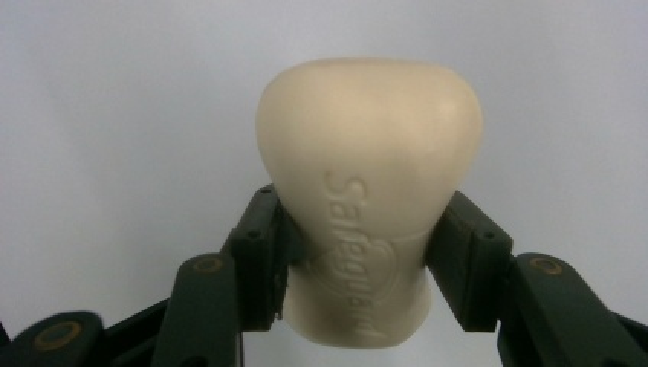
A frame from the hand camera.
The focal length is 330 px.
**Distance of point <87, 256> from the lens (millimetres)?**
174

**Give an estimate of the distance between point <87, 256> and point <207, 118>. I need it in millimetres.**
97

**What's the straight distance from point <139, 225> over to point <119, 178> (millimetres)?**
27

**Estimate how far from the lens point <207, 118> is. I need it in millimetres.**
170

